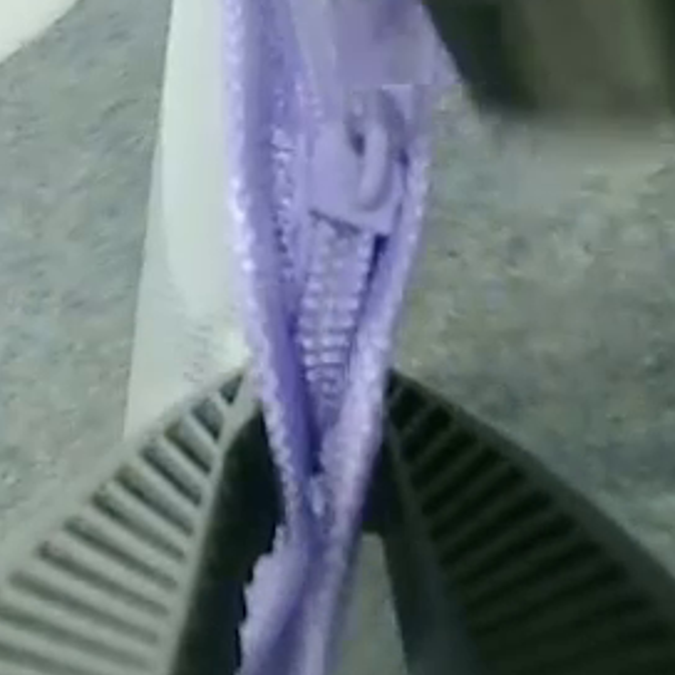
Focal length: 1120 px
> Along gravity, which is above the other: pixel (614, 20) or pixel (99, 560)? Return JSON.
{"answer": "pixel (614, 20)"}
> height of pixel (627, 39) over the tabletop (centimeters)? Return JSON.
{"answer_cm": 20.1}
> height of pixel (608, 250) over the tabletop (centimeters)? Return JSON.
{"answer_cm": 0.0}
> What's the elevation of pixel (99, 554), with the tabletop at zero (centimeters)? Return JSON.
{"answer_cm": 16.8}
